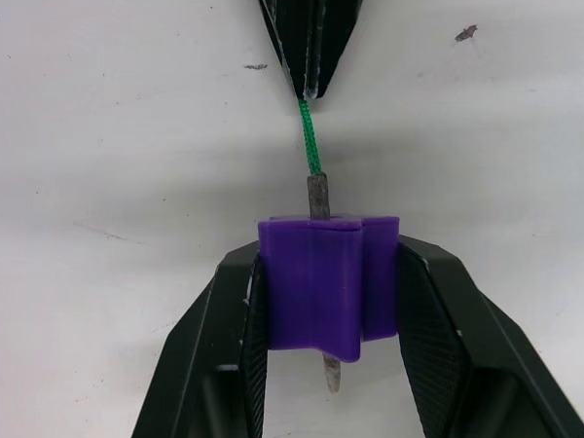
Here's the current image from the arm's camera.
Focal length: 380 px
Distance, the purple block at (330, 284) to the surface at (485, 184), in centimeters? approximately 6.3 cm
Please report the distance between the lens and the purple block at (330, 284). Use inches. approximately 3.2 in
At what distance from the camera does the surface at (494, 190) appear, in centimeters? approximately 11.3 cm
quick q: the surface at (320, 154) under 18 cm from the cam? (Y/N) Y
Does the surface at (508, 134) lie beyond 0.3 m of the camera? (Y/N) N
